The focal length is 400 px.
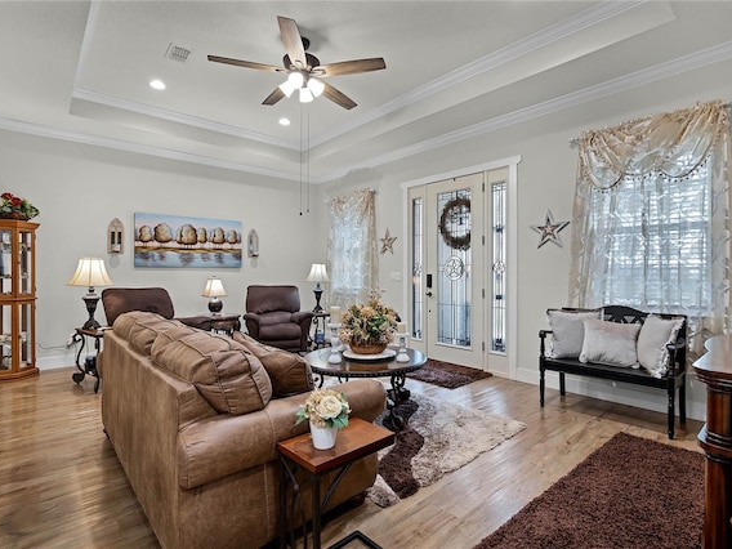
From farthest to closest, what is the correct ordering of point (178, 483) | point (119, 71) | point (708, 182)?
point (119, 71), point (708, 182), point (178, 483)

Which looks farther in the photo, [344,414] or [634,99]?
[634,99]

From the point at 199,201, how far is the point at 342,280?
2.61 m

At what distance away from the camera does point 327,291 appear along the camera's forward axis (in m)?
7.47

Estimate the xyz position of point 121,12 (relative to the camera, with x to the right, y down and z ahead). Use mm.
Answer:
(-1895, -2044, 3225)

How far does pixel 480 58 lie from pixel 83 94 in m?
4.34

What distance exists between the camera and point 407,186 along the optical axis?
5881 mm

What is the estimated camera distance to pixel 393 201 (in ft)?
20.2

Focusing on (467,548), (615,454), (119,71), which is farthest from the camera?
(119,71)

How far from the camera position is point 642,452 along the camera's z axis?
266 cm

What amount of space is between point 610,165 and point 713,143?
30.5 inches

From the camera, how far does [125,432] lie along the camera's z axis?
236 centimetres

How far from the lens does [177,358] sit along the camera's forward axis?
1.80 meters

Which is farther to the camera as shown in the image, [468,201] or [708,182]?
[468,201]

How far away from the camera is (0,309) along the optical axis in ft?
15.2

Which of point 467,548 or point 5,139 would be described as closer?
point 467,548

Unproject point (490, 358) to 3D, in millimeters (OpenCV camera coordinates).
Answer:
(1527, 1030, 4865)

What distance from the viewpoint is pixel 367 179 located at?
260 inches

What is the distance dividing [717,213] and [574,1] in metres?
2.02

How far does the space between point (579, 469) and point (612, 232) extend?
2.32 m

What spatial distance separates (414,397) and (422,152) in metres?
3.45

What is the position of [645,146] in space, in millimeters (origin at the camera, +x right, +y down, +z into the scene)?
(2519, -1157, 3529)

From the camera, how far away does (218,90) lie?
180 inches
